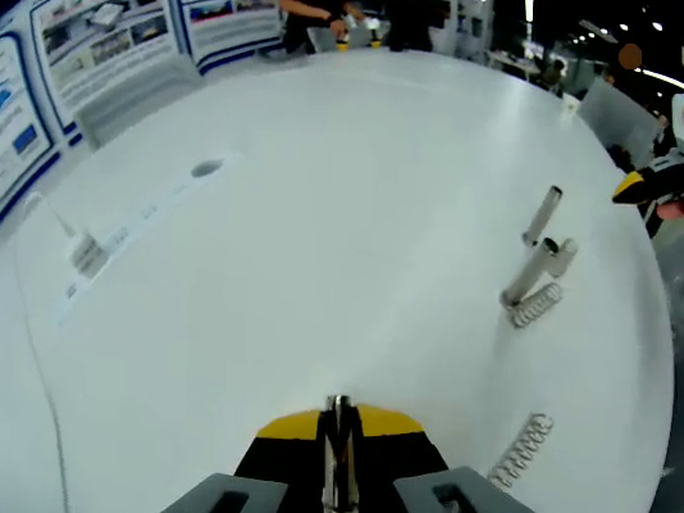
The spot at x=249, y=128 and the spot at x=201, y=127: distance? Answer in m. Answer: 0.12
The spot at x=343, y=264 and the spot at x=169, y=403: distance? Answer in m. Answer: 0.15
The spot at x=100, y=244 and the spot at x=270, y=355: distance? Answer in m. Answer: 0.25
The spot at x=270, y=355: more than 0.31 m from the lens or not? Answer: No
